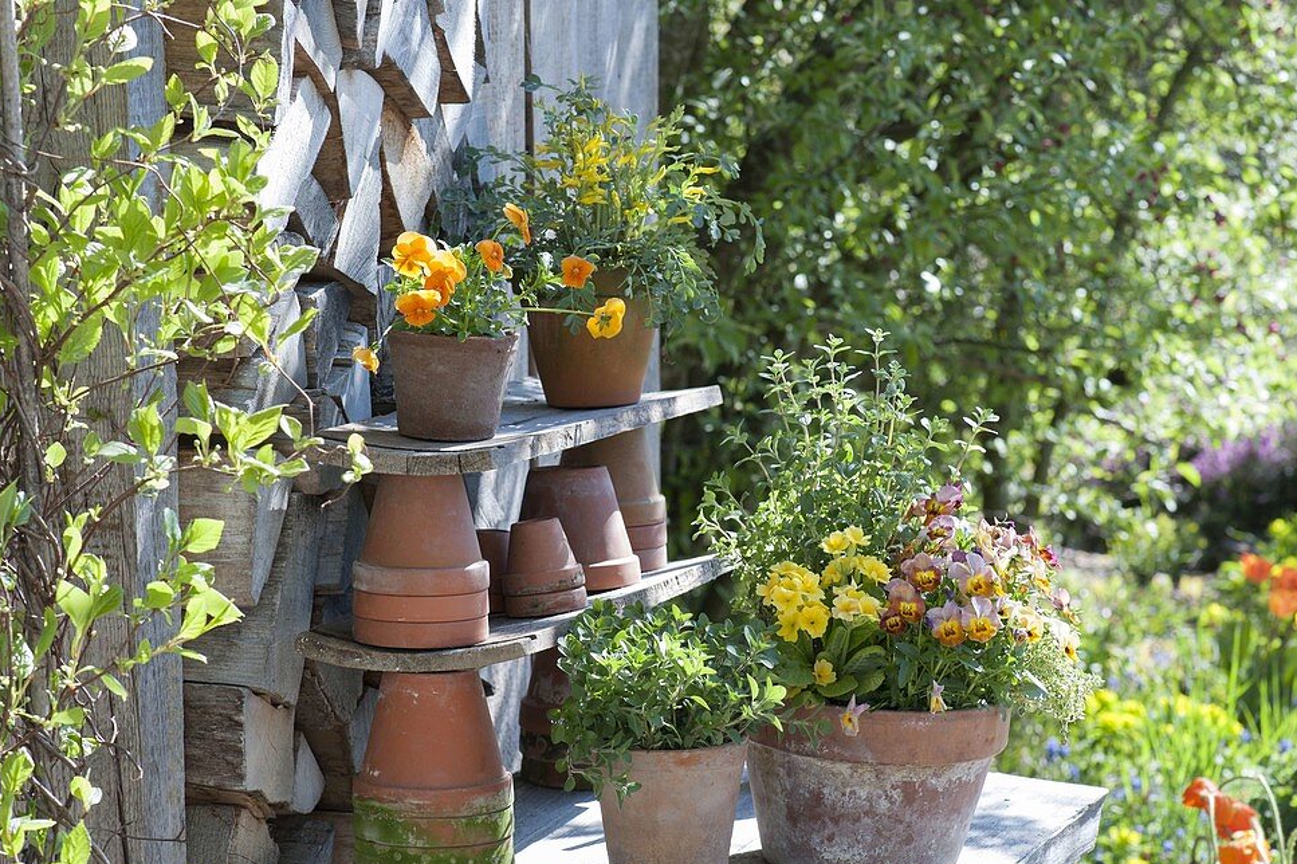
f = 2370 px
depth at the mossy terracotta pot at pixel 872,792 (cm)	226.1
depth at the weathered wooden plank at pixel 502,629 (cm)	225.9
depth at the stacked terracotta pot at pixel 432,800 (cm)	219.1
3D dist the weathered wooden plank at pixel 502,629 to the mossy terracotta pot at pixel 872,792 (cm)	38.5
